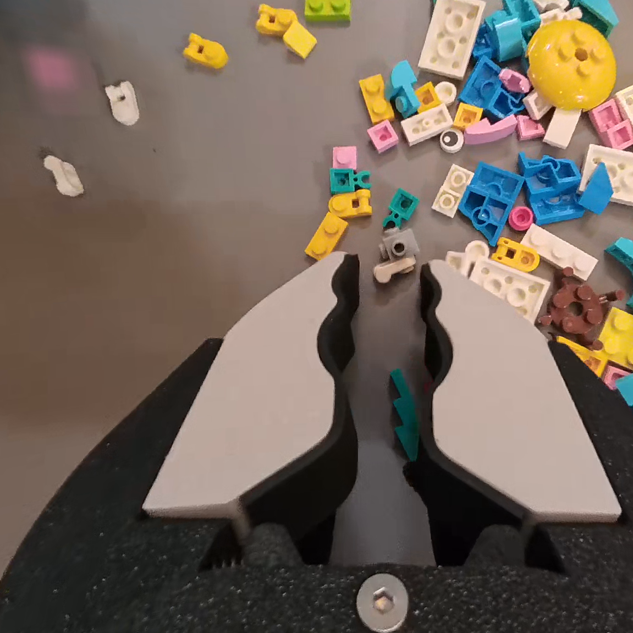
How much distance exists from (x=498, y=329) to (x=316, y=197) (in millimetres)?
86

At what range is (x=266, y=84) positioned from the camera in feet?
0.526

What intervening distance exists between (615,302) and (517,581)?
113mm

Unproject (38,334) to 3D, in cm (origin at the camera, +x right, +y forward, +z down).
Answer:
(-9.5, 17.6, 0.5)

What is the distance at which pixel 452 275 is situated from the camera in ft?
0.363

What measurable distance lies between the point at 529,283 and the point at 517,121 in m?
0.053

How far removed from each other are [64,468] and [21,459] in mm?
16

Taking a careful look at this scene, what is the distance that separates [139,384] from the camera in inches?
6.54

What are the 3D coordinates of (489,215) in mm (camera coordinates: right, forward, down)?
(58, 138, -34)

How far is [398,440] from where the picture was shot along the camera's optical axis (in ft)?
0.473

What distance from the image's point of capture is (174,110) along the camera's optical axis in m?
0.168

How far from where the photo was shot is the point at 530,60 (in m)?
0.128

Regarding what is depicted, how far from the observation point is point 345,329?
0.112 metres

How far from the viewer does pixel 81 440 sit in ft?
0.558

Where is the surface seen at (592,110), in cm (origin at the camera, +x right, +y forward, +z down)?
(9.1, 12.9, -6.8)

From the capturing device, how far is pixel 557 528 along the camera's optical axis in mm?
58
